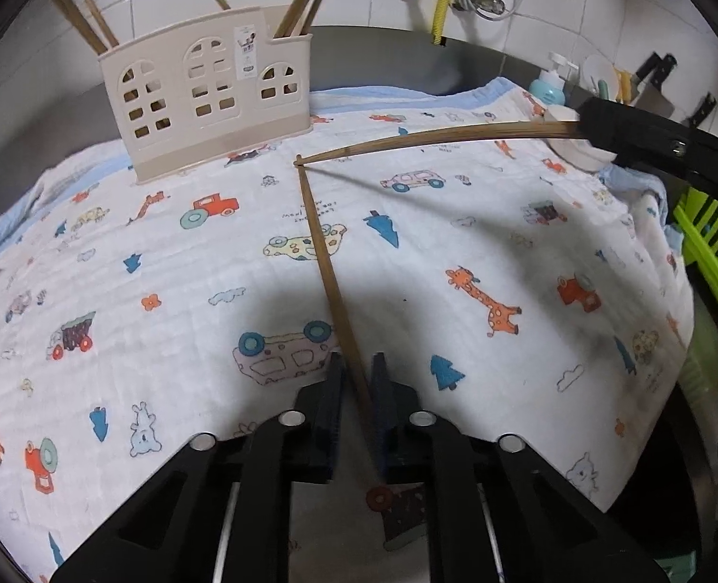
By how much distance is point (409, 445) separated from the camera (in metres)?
0.073

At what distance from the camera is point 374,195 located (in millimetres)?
205

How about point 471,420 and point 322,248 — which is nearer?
point 471,420

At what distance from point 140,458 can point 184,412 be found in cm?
3.6

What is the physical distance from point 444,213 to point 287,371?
0.496 feet

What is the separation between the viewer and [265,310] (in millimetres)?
143

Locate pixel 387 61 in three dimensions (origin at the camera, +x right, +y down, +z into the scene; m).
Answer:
(0.044, -0.352, 0.345)

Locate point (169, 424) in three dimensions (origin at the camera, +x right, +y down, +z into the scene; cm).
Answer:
(-8.7, 6.1, 10.3)

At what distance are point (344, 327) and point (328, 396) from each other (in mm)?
51

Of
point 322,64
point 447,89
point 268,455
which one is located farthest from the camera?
point 447,89

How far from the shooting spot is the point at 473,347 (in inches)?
5.42

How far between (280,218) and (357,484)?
16.0 cm

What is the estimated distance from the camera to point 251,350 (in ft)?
0.425

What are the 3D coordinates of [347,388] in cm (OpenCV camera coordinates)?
(-0.5, 4.2, 12.2)

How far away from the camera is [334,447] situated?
0.075 meters

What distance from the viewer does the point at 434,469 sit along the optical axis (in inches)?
2.41

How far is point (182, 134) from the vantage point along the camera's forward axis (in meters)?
0.200

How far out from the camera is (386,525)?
8.8 cm

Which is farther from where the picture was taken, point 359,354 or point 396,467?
point 359,354

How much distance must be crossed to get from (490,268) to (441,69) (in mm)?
435

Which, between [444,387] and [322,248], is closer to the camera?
[444,387]

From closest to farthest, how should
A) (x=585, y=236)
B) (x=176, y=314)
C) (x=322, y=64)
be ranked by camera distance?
(x=176, y=314) < (x=585, y=236) < (x=322, y=64)

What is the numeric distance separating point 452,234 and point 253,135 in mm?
206
